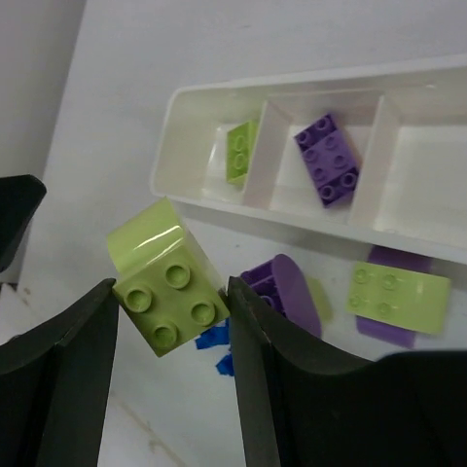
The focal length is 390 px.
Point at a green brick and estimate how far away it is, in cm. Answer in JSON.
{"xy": [240, 138], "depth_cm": 32.4}
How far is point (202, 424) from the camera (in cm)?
34.4
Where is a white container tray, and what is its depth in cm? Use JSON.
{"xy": [420, 125], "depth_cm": 24.5}
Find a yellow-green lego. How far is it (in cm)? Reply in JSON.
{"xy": [405, 299], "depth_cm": 20.8}
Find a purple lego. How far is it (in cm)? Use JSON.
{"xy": [327, 155], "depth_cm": 26.6}
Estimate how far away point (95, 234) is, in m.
0.52
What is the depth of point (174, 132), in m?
0.35
